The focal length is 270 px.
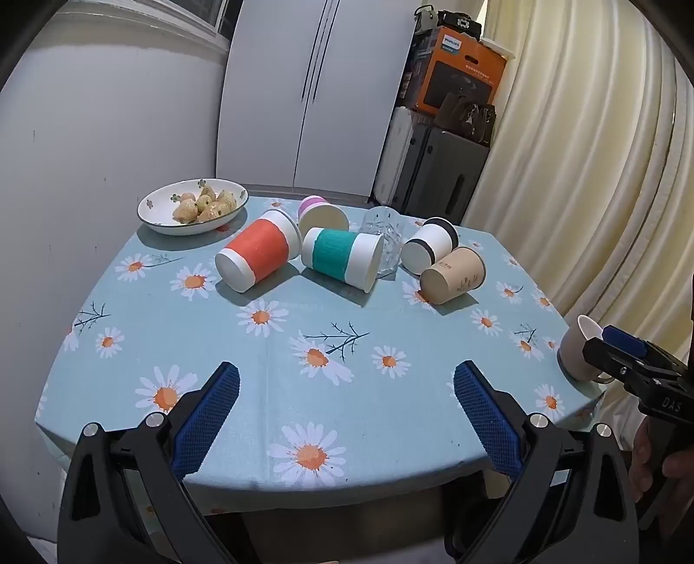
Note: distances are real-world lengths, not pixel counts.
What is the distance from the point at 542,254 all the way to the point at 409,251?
35.31 inches

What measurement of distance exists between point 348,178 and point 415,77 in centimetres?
76.9

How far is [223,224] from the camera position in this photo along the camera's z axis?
381 mm

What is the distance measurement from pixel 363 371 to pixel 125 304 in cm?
28.7

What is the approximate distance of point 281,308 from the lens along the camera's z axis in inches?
11.67

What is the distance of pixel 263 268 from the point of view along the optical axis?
0.957 ft

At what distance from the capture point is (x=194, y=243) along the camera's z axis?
35.1cm

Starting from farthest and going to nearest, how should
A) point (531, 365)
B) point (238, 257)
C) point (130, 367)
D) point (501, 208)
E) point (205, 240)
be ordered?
1. point (501, 208)
2. point (205, 240)
3. point (531, 365)
4. point (238, 257)
5. point (130, 367)

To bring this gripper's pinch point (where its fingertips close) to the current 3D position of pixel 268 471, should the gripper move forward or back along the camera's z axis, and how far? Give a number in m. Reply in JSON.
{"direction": "forward", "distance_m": 0.031}

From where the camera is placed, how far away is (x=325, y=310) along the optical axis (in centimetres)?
30.9

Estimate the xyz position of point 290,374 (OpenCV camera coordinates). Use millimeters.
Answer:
(-53, 77, 236)

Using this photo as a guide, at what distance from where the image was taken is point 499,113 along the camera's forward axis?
99.0 cm

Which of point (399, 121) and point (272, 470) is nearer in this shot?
point (272, 470)

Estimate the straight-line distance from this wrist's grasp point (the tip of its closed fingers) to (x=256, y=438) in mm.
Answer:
121

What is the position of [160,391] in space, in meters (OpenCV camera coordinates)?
(-0.167, 0.089, 0.183)

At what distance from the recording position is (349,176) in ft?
5.184

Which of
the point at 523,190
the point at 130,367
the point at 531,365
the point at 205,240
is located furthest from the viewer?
the point at 523,190

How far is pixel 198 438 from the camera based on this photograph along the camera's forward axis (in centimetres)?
6.8

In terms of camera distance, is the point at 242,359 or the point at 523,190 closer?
the point at 242,359

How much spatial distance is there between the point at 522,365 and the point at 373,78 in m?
1.582

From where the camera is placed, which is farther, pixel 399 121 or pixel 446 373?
pixel 399 121

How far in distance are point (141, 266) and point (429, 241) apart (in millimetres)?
421

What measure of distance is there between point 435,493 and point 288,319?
59.9 cm

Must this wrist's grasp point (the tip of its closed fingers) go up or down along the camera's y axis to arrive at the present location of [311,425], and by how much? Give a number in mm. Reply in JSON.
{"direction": "down", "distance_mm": 77}

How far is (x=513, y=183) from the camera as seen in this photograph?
1.015 m

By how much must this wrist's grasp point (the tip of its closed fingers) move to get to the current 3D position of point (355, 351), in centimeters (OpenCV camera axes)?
(0.7, 2.8, 14.3)

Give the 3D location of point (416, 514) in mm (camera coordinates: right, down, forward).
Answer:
(163, 537, 463)
